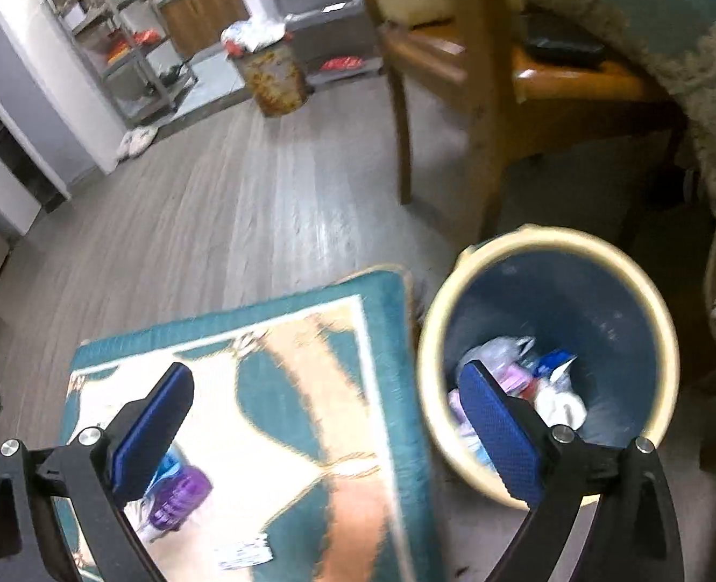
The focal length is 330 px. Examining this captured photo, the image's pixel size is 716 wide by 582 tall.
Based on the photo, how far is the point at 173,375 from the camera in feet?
0.300

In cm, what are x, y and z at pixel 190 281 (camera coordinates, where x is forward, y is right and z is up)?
(75.4, -41.9, 2.1)

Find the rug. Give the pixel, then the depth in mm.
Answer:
[308, 408], 298 mm

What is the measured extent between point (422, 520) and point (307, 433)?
13.3 cm

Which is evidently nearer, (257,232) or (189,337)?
(189,337)

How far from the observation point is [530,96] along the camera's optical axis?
0.700ft

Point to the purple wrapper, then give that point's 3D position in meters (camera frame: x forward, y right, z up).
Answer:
(180,500), at (0.241, -0.166, -0.209)

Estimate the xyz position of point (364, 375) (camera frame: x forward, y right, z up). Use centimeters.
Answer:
(30.0, 0.7, -7.8)

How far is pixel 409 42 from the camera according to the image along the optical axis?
1.022ft

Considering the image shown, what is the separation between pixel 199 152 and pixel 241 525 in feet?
4.268

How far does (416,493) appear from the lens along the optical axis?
0.237 meters

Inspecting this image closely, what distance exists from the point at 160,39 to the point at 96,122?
682 millimetres

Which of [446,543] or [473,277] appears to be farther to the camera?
[446,543]

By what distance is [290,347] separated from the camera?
0.333 meters

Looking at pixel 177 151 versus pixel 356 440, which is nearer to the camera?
pixel 356 440

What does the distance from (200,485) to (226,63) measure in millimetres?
2693

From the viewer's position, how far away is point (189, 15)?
75.29 inches

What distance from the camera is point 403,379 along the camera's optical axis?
0.295 meters

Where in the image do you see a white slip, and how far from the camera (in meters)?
(244,554), 0.226 meters

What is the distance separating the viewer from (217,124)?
49.10 inches
